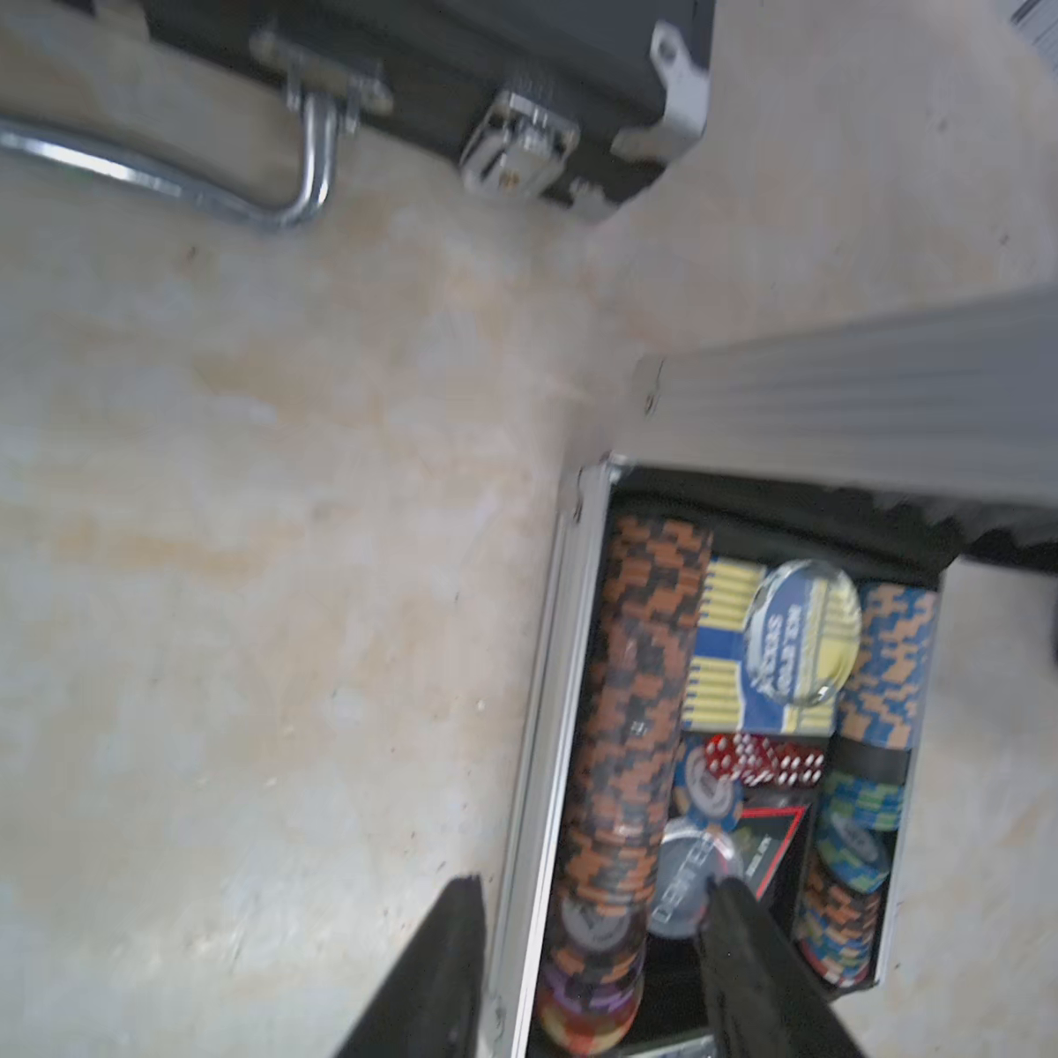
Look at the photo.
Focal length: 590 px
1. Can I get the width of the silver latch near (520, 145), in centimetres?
2.8
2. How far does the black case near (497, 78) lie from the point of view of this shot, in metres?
0.159
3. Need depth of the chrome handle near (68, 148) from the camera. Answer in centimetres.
14.9
